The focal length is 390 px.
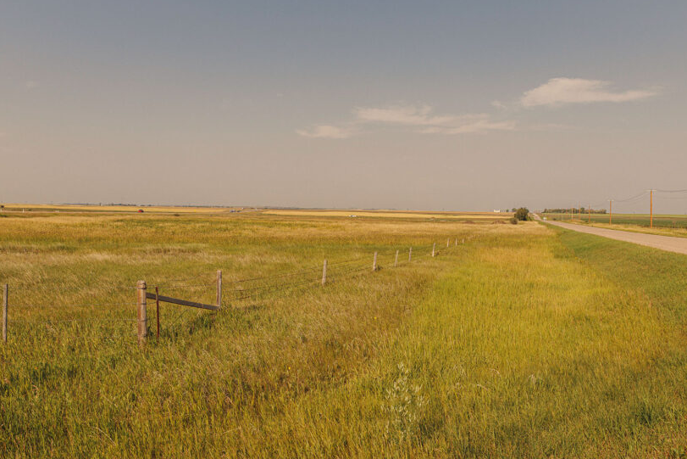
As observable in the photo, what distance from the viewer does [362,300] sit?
11.5 m

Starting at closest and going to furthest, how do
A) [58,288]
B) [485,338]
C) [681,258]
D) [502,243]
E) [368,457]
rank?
1. [368,457]
2. [485,338]
3. [58,288]
4. [681,258]
5. [502,243]

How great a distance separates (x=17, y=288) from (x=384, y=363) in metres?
14.1

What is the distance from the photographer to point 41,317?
10400 mm

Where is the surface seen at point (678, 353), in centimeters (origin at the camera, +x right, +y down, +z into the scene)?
(606, 223, 690)

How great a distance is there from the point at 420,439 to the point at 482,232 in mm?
62592

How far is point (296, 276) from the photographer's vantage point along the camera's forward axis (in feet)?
59.6

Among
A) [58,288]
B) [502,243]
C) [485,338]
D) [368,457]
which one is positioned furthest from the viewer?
[502,243]

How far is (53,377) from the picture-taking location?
21.7ft

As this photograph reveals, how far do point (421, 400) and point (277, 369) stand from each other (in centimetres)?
243

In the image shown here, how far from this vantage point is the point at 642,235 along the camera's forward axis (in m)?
41.6

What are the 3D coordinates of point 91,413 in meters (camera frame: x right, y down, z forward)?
(-3.30, 2.41, 5.39)

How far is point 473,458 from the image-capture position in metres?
4.08

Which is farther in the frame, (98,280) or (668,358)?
(98,280)

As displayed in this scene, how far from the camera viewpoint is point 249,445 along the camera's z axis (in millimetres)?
4421

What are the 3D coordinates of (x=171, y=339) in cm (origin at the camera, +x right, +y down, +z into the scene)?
(-364, 233, 855)

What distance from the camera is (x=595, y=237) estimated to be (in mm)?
38898

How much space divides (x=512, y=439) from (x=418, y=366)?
236 centimetres

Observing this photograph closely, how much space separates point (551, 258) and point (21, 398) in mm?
27664

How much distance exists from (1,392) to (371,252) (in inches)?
1021

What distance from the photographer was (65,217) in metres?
73.4

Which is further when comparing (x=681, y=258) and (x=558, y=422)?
(x=681, y=258)

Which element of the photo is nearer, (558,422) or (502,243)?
(558,422)
